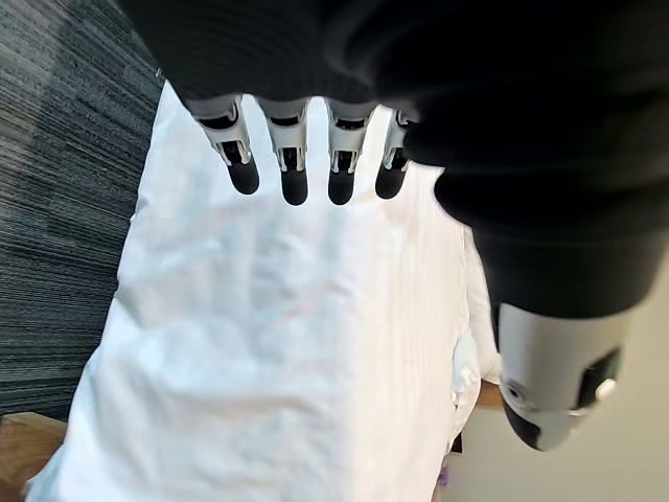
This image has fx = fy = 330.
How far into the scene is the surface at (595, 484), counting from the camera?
119 centimetres

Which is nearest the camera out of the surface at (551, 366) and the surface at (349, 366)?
The surface at (551, 366)

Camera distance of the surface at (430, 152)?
6 centimetres

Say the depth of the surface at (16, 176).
50 centimetres

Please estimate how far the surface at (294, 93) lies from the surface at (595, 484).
167 centimetres

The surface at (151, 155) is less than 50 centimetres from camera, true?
Yes

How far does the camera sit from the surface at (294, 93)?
8 centimetres

